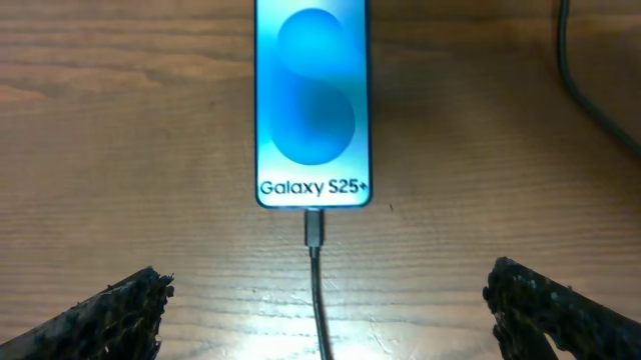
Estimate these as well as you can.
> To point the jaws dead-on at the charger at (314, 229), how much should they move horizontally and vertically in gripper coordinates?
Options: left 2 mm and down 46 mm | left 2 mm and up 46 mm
left 2 mm and down 46 mm
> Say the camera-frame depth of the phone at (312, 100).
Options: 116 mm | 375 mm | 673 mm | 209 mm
209 mm
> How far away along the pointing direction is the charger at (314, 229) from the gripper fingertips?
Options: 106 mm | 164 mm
106 mm
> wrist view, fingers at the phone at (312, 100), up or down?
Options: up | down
up
